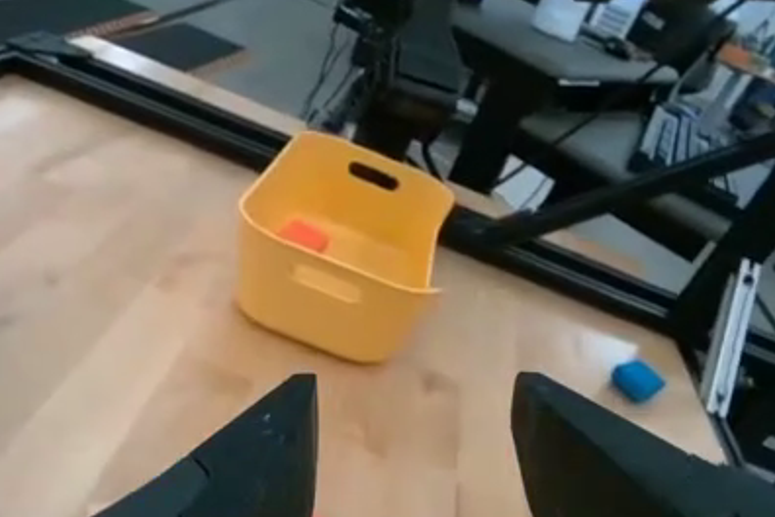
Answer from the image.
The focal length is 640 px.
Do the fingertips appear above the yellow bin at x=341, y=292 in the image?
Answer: No.
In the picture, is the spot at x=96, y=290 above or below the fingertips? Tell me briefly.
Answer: The spot at x=96, y=290 appears above the fingertips in the picture.
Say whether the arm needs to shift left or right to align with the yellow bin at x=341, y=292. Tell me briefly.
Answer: Left, no doubt.
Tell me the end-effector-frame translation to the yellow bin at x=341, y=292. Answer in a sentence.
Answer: Move 0.7 inches left, 3.0 inches down and 11.0 inches forward.
